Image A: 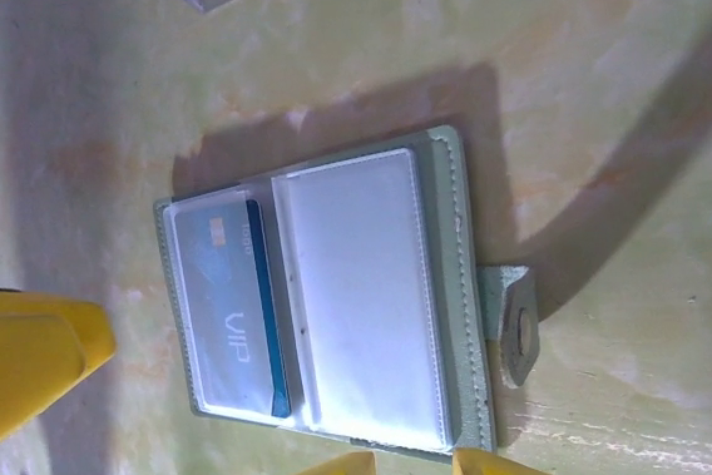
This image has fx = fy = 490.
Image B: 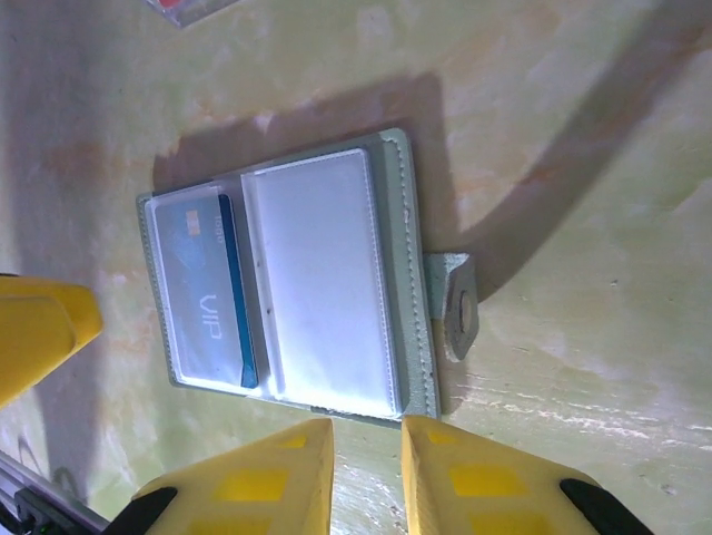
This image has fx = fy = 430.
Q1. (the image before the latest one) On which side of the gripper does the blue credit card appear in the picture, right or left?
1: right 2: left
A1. 2: left

